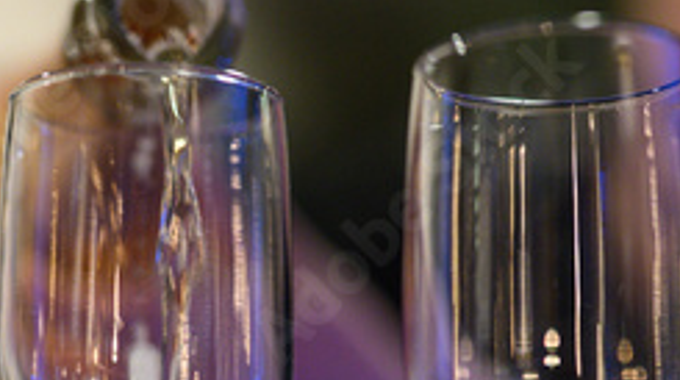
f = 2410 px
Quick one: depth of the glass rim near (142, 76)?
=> 17.8 inches
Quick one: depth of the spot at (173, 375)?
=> 17.2 inches
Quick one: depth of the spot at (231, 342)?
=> 17.5 inches
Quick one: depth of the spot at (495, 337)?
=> 16.7 inches
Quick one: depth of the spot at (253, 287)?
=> 17.8 inches
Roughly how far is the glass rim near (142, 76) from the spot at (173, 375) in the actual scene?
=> 2.3 inches
